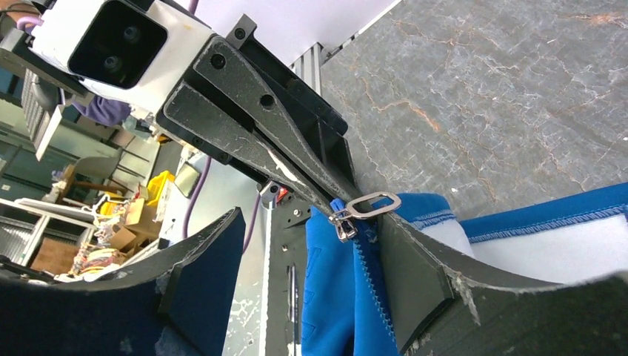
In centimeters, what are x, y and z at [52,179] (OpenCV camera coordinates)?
(-354.6, 0.0, 433.5)

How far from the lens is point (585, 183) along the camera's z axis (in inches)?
9.68

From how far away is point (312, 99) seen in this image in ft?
0.67

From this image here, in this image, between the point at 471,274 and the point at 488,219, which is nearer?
the point at 471,274

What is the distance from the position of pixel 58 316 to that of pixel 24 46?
437 mm

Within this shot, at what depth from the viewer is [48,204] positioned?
2.96 m

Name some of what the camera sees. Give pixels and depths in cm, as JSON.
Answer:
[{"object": "hem", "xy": [548, 224], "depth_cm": 24.9}]

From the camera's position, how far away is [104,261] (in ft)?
8.07

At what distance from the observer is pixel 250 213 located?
57.5 cm

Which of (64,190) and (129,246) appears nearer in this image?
(129,246)

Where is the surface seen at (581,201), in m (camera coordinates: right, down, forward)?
(0.204, 0.017, 0.240)

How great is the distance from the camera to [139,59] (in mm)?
171

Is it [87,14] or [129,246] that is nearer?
[87,14]

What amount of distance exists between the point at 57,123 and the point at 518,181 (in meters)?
0.74

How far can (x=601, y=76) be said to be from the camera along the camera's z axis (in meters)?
0.27

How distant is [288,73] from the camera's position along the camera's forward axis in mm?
205

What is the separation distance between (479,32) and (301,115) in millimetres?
309

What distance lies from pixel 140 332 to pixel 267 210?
1.568ft
